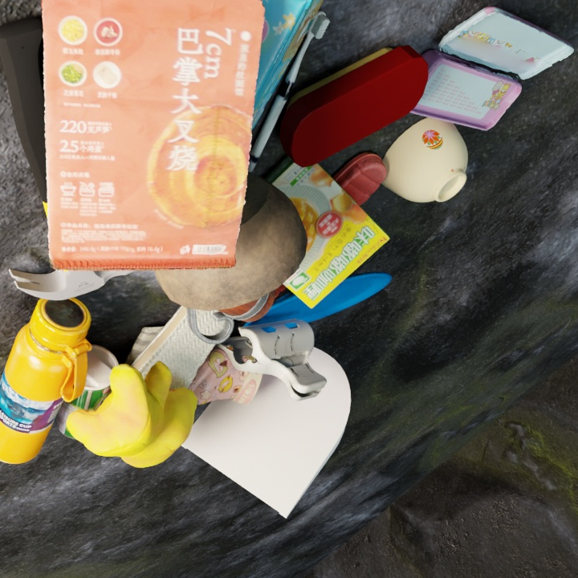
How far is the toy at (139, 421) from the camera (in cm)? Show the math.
Edges: (169, 369), (91, 452)
Real span ≈ 14.1 cm
Apparent span = sqrt((169 - 91)^2 + (452 - 369)^2) = 114 px
Focal length ≈ 740 px
Depth = focal length * real span / apparent span = 740 * 14.1 / 114 = 91.5 cm
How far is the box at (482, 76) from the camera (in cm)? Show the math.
Edges: (424, 117), (527, 21)
Real span ≈ 16.6 cm
Apparent span = sqrt((527 - 424)^2 + (117 - 21)^2) = 141 px
Depth = focal length * real span / apparent span = 740 * 16.6 / 141 = 87.1 cm
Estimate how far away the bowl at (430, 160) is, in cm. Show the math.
Edges: (382, 159), (468, 159)
Real span ≈ 11.0 cm
Apparent span = 468 - 382 = 86 px
Depth = focal length * real span / apparent span = 740 * 11.0 / 86 = 94.7 cm
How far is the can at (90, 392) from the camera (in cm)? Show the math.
Edges: (109, 350), (67, 436)
Real span ≈ 12.0 cm
Apparent span = sqrt((109 - 67)^2 + (436 - 350)^2) = 96 px
Depth = focal length * real span / apparent span = 740 * 12.0 / 96 = 92.5 cm
